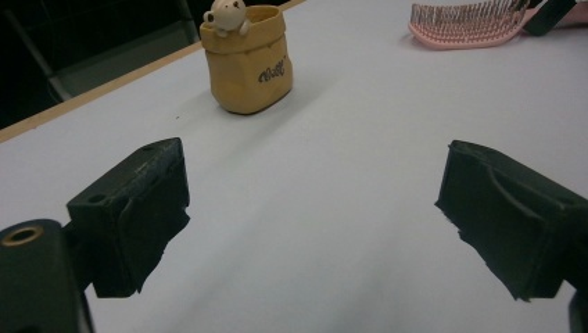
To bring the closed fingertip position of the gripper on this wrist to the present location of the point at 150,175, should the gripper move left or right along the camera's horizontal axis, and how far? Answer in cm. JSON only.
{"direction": "left", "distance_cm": 4.8}

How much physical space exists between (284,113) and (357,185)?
115 millimetres

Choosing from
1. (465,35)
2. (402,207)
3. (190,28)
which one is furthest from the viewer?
(190,28)

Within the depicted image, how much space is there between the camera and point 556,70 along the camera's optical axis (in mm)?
282

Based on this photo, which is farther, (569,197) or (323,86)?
(323,86)

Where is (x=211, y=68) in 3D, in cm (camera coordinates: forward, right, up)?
(27.7, -7.6, 9.0)

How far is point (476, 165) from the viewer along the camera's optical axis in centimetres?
7.8

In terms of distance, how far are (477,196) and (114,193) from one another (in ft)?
0.29

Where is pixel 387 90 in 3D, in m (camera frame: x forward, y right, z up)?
(0.291, 0.091, 0.073)

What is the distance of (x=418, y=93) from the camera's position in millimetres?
281

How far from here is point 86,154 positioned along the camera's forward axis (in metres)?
0.28

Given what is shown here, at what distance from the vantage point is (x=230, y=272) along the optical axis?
168 millimetres

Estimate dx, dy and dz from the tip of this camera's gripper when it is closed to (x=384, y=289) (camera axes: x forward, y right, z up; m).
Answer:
(0.038, 0.035, -0.059)

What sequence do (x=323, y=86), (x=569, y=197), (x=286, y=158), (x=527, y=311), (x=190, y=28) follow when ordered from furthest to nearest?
(x=190, y=28)
(x=323, y=86)
(x=286, y=158)
(x=527, y=311)
(x=569, y=197)

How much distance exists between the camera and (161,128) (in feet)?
0.98

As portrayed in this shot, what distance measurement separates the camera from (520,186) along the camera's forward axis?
6.6cm

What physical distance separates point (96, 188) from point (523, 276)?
0.325 ft

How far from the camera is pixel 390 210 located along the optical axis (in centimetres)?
18.5

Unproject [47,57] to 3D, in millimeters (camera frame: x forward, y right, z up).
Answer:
(1328, -1096, 485)

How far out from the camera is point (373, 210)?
187 mm

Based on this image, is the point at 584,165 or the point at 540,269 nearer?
the point at 540,269

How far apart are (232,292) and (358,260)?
7.0 cm

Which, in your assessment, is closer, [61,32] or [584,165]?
[584,165]

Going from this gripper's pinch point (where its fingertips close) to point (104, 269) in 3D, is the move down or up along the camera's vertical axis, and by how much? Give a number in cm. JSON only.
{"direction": "down", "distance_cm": 2.2}

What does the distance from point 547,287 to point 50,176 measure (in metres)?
0.33

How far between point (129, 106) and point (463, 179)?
36.3 centimetres

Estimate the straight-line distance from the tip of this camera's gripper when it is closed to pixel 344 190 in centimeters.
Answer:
9.5
